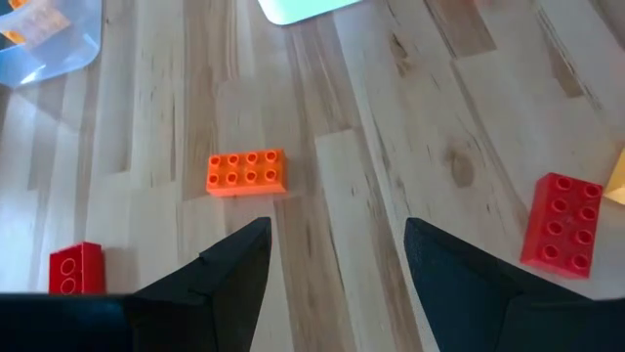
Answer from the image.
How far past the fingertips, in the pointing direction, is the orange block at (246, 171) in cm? 14.8
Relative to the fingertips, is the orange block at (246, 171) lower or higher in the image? higher
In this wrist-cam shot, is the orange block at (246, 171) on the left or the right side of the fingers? left
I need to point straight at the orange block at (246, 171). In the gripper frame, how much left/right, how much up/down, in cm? left 6.6, down 2.7
